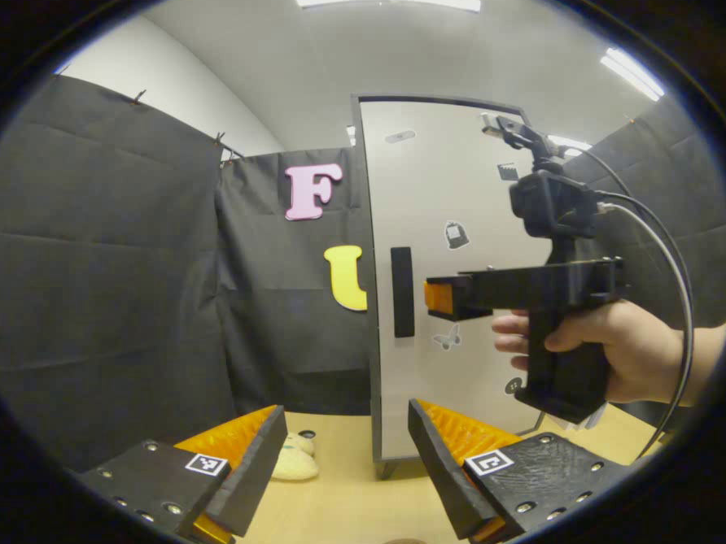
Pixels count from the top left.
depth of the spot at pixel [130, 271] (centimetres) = 65.6
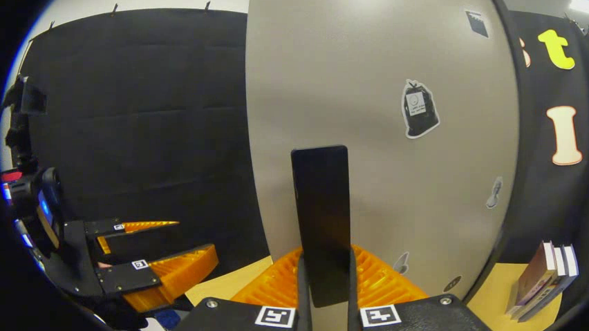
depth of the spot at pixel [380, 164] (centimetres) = 14.7
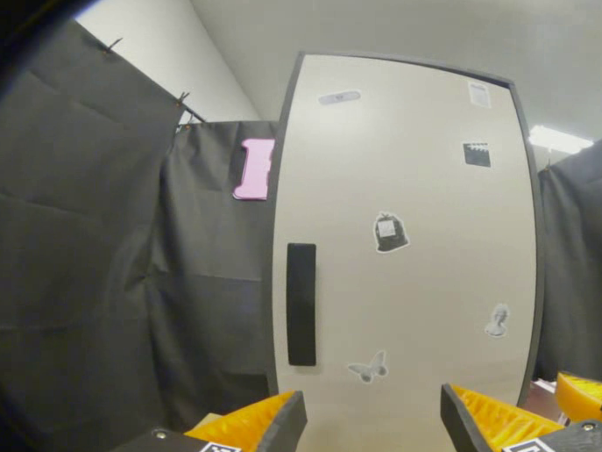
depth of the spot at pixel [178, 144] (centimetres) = 134.4
